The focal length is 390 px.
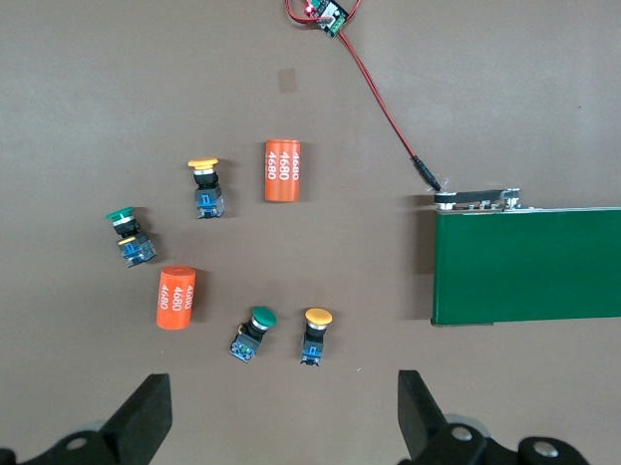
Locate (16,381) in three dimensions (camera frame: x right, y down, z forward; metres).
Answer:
(-0.452, 0.230, 0.588)

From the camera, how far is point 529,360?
1.979ft

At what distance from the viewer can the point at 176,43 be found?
1.645 ft

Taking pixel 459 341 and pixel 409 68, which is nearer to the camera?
pixel 409 68

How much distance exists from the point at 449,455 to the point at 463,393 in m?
0.59

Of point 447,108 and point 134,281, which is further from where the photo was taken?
point 134,281

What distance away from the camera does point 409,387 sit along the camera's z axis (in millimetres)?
133

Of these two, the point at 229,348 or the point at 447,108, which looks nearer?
the point at 447,108

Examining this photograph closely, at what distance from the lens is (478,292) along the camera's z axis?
504 mm

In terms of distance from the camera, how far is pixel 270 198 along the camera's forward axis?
507 mm

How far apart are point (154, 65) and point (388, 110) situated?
316 mm

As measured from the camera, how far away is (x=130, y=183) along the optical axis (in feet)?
1.76

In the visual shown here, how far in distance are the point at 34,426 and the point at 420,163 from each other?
71.6 centimetres

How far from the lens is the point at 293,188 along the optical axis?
1.648ft

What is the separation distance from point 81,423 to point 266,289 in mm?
372

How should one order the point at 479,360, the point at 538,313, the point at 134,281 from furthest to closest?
the point at 479,360, the point at 134,281, the point at 538,313

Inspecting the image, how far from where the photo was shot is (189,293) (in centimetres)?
53.5

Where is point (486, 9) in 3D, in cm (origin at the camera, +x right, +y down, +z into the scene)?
(23.0, -29.1, 50.0)

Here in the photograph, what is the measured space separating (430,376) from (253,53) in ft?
1.78

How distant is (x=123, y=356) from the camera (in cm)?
58.6

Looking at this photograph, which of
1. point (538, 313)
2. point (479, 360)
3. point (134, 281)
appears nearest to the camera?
point (538, 313)

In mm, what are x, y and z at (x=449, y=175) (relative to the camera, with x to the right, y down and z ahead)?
(195, -80, 543)

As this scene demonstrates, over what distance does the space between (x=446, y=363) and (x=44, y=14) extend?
2.431 feet
